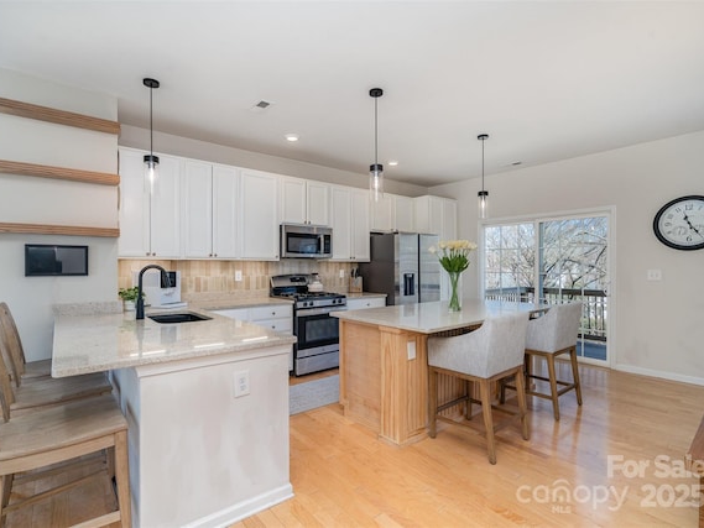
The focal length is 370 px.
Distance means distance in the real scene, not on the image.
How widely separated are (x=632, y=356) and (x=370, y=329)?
11.7ft

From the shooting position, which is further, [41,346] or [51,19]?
[41,346]

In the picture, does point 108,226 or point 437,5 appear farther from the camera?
point 108,226

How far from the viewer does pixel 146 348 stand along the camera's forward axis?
1.69 metres

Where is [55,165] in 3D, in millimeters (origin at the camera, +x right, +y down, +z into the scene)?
(-2242, -747, 2710)

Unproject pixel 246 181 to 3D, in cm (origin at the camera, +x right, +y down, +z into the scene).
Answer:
(-119, -94, 413)

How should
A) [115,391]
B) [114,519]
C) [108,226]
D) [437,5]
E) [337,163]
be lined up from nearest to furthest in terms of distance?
[114,519], [437,5], [115,391], [108,226], [337,163]

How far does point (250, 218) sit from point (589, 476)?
3661 mm

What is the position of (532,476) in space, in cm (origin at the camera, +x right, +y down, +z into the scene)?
(107, 127, 225)

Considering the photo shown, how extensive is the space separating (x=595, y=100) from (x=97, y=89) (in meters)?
4.05

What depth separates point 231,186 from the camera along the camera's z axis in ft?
13.2

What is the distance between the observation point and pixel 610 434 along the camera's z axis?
9.23 feet

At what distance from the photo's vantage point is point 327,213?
482 centimetres

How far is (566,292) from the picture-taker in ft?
16.5

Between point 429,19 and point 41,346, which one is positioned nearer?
point 429,19

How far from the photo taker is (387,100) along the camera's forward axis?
122 inches

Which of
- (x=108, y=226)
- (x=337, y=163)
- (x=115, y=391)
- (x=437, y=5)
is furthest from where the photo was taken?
(x=337, y=163)

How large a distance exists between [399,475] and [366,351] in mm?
911

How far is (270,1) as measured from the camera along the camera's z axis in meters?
1.91

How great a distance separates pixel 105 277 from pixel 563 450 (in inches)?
144

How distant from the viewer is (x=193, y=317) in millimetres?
2801

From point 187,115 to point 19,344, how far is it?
227 cm

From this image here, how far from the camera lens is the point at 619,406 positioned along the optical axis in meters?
3.39
